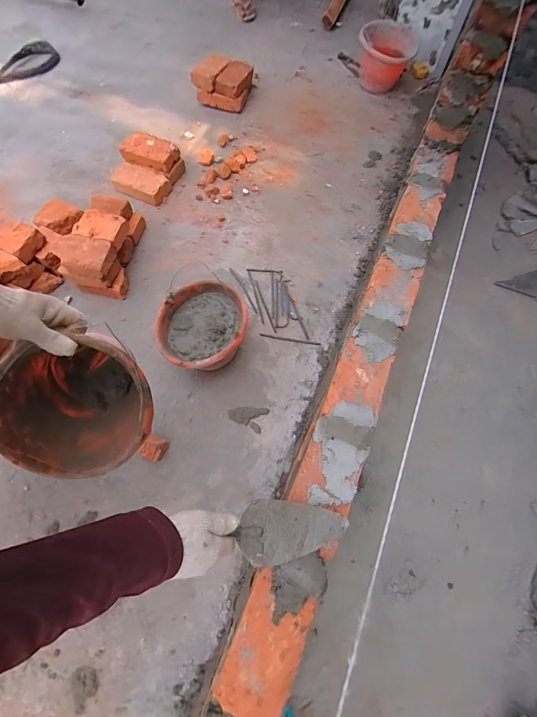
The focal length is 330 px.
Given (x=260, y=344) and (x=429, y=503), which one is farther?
(x=260, y=344)

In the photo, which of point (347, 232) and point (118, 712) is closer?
point (118, 712)

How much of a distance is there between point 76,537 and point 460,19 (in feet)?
6.697

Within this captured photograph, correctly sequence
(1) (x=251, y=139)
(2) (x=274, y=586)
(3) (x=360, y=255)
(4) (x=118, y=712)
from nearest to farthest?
(2) (x=274, y=586)
(4) (x=118, y=712)
(3) (x=360, y=255)
(1) (x=251, y=139)

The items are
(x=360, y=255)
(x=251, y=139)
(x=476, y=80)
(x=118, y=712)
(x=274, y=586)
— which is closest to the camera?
(x=274, y=586)

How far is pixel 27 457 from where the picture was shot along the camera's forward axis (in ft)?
1.740

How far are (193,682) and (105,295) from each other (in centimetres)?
98.8

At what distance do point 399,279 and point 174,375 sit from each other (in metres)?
0.657

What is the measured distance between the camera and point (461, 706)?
2.162 feet

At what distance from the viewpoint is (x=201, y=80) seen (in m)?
1.353

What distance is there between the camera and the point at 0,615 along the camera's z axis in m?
0.256

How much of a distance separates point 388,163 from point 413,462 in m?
1.121

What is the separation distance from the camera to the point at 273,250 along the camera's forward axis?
113.3 cm

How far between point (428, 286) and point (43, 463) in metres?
1.090

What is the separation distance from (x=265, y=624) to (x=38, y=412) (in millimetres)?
528

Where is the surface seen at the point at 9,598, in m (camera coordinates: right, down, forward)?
(-0.209, 0.193, 0.262)

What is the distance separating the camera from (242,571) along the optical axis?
0.753 metres

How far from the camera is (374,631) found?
731 millimetres

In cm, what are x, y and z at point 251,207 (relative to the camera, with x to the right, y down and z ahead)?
(-6.2, -55.8, 120.4)

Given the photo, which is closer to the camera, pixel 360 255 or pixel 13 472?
pixel 13 472

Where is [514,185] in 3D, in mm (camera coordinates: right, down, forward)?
(917, -647, 1215)

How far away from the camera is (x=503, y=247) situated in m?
1.115

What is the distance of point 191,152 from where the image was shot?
128.0 cm
